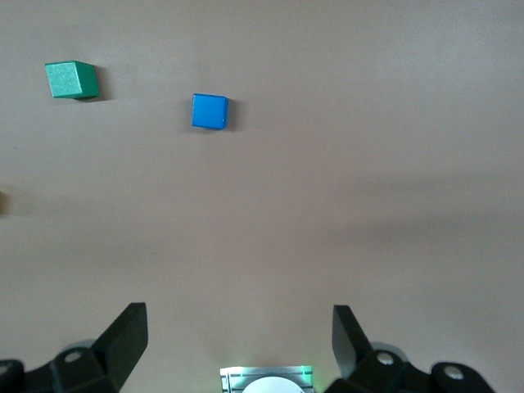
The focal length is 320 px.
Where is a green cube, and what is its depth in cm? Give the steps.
Position in the image: (72, 79)
Edges: (70, 60), (74, 98)
Apparent span = √((74 - 70)² + (98 - 60)²) = 38 px
Actual span ≈ 5.5 cm
Distance = focal length · actual span / apparent span = 320 · 5.5 / 38 = 46.3 cm
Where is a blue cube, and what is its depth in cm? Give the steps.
Position in the image: (210, 112)
Edges: (192, 110), (227, 113)
Apparent span = √((227 - 192)² + (113 - 110)²) = 35 px
Actual span ≈ 5.5 cm
Distance = focal length · actual span / apparent span = 320 · 5.5 / 35 = 50.3 cm
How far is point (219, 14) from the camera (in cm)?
49.5
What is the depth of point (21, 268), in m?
0.613
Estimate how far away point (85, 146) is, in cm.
55.2
